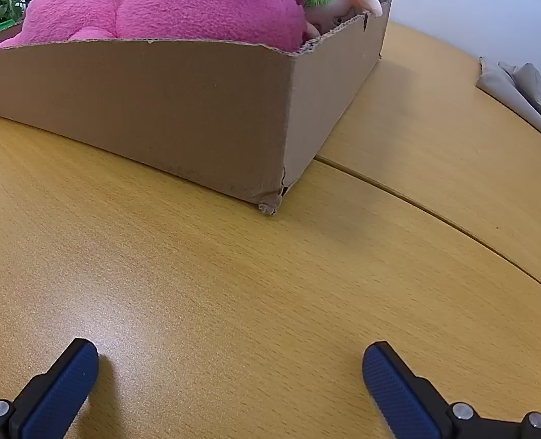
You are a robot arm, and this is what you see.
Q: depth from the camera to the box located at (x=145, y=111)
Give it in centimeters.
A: approx. 14.1 cm
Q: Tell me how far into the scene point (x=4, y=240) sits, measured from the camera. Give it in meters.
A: approx. 0.128 m
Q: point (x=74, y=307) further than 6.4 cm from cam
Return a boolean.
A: true
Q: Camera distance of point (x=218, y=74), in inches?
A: approx. 4.4 in
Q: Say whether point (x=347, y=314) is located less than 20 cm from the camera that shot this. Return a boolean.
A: true
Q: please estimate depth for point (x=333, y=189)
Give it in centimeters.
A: approx. 17.3 cm
